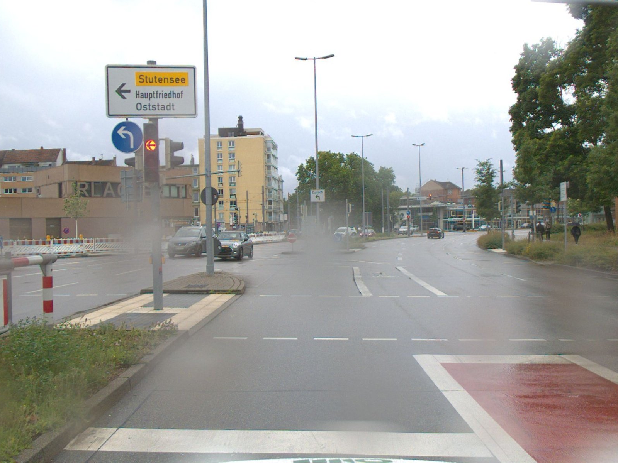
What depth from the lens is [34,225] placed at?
54566 mm

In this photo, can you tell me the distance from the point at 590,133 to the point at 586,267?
2411 centimetres

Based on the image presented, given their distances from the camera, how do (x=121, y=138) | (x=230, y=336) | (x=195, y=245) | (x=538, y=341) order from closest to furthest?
(x=538, y=341) < (x=230, y=336) < (x=121, y=138) < (x=195, y=245)

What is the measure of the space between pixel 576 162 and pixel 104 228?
1621 inches

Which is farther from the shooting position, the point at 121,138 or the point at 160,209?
the point at 160,209

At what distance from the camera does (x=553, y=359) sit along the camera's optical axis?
292 inches

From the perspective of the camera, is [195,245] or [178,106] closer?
[178,106]

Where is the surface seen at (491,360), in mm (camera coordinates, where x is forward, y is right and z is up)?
(7391, 2155, -1459)

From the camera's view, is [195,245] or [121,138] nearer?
[121,138]

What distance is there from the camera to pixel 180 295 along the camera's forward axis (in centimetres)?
1468

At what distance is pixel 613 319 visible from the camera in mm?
10683

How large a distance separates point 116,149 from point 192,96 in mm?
1733

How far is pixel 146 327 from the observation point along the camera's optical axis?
8.44m

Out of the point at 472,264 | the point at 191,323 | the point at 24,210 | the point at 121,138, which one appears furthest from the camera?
the point at 24,210

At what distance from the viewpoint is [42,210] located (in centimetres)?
5504

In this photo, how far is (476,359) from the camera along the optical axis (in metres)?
7.42

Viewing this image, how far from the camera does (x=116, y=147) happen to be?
11839 millimetres

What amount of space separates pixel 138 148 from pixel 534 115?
1852 inches

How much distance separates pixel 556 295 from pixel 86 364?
38.8 ft

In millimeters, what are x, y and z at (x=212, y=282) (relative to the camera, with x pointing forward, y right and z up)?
(17226, -2674, -1336)

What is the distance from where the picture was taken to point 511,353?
790cm

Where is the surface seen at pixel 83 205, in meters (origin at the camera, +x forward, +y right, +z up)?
(49.59, -17.93, 1.94)

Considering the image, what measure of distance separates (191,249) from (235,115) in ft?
78.0
